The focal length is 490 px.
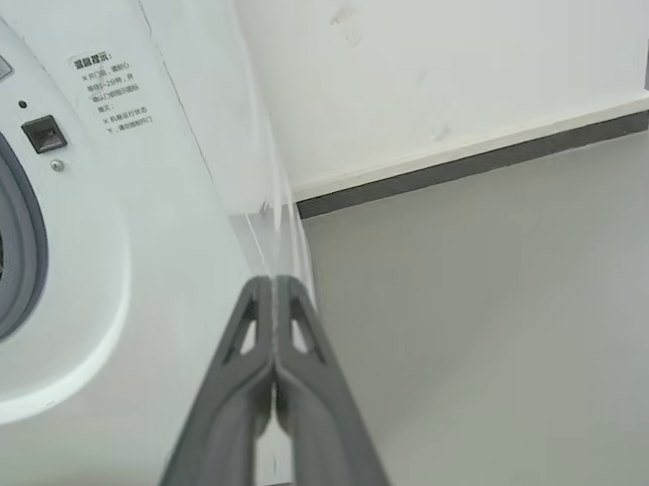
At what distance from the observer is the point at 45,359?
43.2 cm

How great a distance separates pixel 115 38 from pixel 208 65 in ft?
0.47

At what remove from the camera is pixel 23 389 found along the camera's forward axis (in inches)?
17.74

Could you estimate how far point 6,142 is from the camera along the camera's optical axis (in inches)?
12.32

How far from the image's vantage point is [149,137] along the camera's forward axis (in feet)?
0.98

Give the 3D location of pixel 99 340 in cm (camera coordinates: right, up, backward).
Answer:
(-20.2, -8.7, -41.7)

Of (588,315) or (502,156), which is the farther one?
(502,156)

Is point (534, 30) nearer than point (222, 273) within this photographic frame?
No

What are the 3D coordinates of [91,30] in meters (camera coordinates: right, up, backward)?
(-0.129, 0.119, -0.261)

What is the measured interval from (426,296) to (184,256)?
20.55 inches

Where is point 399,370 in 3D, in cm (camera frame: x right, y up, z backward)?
(10.4, -17.9, -69.3)

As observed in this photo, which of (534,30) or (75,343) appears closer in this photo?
(75,343)

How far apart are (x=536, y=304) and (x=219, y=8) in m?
0.58

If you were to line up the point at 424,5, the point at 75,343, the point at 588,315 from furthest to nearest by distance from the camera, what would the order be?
the point at 424,5, the point at 588,315, the point at 75,343

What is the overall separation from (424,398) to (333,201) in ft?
1.66

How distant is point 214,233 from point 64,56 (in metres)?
0.14

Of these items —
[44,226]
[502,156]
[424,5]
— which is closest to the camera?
[44,226]

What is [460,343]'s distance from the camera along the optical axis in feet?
2.32

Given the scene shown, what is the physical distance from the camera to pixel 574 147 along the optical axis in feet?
3.32

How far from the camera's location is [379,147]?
3.217 ft

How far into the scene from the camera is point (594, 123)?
977 mm

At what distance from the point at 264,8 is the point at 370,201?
430 millimetres

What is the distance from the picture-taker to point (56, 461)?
49.6cm
